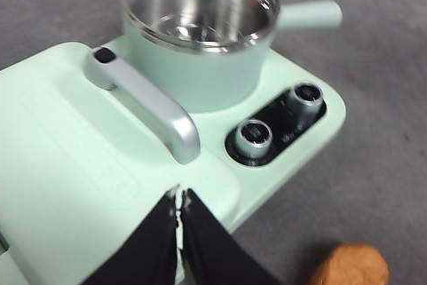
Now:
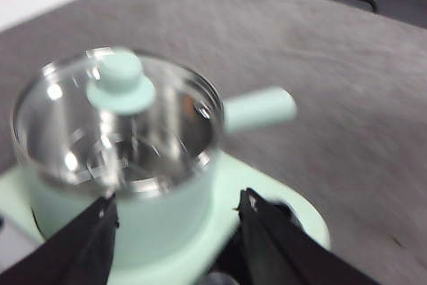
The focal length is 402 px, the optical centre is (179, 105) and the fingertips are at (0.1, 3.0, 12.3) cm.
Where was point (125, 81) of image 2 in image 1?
out of view
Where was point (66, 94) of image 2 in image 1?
out of view
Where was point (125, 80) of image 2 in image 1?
out of view
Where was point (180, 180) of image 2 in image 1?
[235, 46]
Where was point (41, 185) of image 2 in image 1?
[141, 38]
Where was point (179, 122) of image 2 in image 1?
[240, 19]
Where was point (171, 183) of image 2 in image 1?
[228, 47]
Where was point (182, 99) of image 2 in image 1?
[246, 0]
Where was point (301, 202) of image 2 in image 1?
[330, 91]
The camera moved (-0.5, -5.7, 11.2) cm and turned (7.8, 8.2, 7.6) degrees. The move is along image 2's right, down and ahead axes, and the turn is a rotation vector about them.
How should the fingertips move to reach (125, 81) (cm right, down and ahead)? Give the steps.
Same point in image 1: out of view, so can't triangulate
Estimated depth: about 28.2 cm
Right of the camera = (x - centre x) * depth / focal length = (125 - 179) * 28.2 / 402 = -3.8 cm
Down from the camera = (y - centre y) * depth / focal length = (81 - 105) * 28.2 / 402 = -1.7 cm
Offset = (right, down, depth) - fingertips = (-3.8, -1.7, 28.2) - (0.1, 3.0, 12.3) = (-3.9, -4.7, 15.9) cm
Between the fingers? no
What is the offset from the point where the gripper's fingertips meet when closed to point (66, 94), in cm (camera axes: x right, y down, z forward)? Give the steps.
Same point in image 1: out of view, so can't triangulate
Estimated depth: about 32.2 cm
Right of the camera = (x - centre x) * depth / focal length = (66 - 179) * 32.2 / 402 = -9.1 cm
Down from the camera = (y - centre y) * depth / focal length = (94 - 105) * 32.2 / 402 = -0.9 cm
Offset = (right, down, depth) - fingertips = (-9.1, -0.9, 32.2) - (0.1, 3.0, 12.3) = (-9.2, -3.9, 19.9) cm
Between the fingers? no
